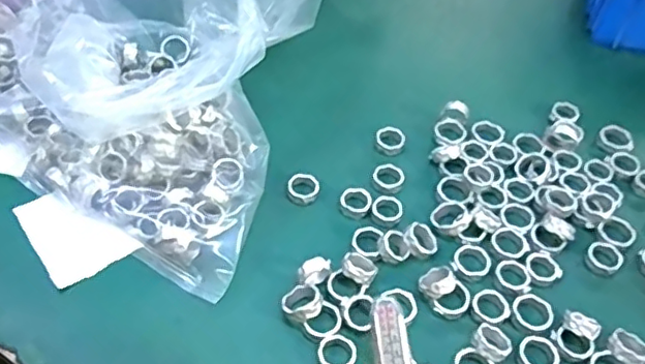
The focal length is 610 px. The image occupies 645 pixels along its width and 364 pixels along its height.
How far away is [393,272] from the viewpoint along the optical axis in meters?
0.37

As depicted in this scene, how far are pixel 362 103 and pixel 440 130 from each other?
0.208 feet

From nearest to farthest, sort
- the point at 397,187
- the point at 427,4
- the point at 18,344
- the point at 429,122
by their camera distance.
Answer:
the point at 18,344
the point at 397,187
the point at 429,122
the point at 427,4

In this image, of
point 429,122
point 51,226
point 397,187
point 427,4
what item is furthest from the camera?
point 427,4

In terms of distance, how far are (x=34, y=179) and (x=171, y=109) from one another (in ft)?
0.35

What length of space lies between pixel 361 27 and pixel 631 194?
25.0cm

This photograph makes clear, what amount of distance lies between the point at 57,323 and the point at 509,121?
1.106 ft

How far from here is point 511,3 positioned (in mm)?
581

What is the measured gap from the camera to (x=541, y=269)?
383mm

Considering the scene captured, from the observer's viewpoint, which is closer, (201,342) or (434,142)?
(201,342)

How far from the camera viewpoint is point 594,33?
0.54 meters

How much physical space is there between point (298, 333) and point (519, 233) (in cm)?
15.7

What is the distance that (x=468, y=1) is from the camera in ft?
1.89

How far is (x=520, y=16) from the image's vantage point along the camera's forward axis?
1.861 ft

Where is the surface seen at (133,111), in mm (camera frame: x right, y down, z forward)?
(-108, -41, 349)

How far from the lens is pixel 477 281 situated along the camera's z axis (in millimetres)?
376

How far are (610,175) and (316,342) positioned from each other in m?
0.24

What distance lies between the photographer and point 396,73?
0.50 m

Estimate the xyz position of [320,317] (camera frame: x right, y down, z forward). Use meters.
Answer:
(-0.001, 0.076, 0.343)

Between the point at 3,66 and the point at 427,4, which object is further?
the point at 427,4

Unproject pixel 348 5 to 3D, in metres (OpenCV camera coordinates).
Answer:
(0.023, -0.156, 0.546)

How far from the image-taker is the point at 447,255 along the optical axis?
386 millimetres
